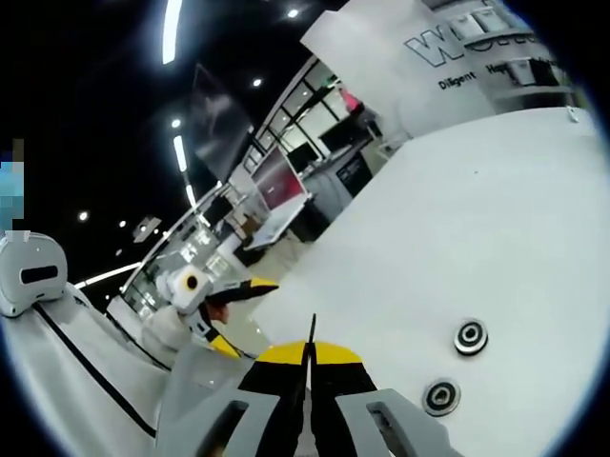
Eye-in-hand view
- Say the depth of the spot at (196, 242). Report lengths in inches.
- ~189.4 inches
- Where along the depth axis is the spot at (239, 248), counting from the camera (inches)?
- ~150.2 inches
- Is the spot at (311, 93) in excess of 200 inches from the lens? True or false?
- False
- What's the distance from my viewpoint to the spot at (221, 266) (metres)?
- ~4.597 metres
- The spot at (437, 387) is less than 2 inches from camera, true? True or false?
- False
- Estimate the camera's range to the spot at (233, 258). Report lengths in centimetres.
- ~375.7 centimetres
